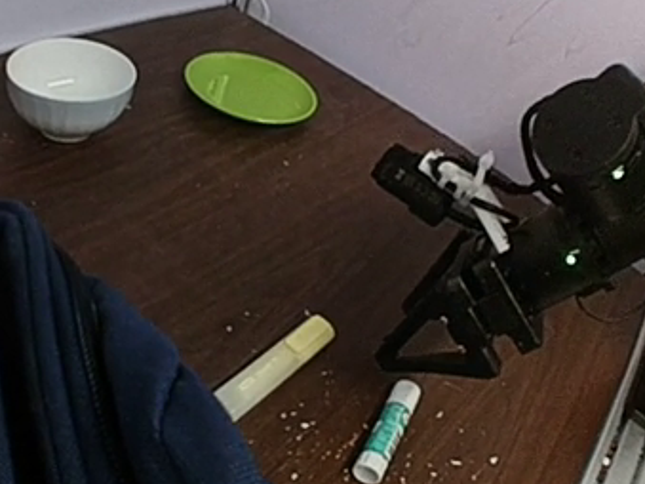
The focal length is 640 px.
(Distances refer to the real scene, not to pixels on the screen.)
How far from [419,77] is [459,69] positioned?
6.3 centimetres

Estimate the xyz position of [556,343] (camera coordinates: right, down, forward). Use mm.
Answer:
(217, 94, 563)

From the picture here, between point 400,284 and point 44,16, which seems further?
point 44,16

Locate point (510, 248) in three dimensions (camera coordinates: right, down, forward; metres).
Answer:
(0.114, 0.005, 0.378)

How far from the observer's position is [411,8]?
2.741 feet

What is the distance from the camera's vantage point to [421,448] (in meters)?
0.430

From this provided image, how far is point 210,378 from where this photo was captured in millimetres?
417

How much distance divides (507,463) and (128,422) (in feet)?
1.329

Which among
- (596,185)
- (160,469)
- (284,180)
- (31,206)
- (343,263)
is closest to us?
(160,469)

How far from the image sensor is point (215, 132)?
25.27 inches

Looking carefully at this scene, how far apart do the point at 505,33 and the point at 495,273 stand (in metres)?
0.524

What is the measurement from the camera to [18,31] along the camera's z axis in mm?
663

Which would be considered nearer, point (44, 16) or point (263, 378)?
point (263, 378)

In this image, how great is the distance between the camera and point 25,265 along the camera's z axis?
12.6 centimetres

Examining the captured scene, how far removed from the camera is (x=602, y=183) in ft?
0.971

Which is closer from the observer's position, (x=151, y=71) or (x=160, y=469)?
(x=160, y=469)

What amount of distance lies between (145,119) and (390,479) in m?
0.419

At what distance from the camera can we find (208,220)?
1.765ft

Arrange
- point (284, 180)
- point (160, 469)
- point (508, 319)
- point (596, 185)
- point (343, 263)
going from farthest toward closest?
point (284, 180) > point (343, 263) > point (508, 319) > point (596, 185) > point (160, 469)

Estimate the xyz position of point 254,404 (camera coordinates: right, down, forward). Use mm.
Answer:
(-44, 107, 410)

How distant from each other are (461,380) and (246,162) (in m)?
0.291

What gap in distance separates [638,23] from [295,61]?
442 mm

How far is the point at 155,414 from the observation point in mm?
98
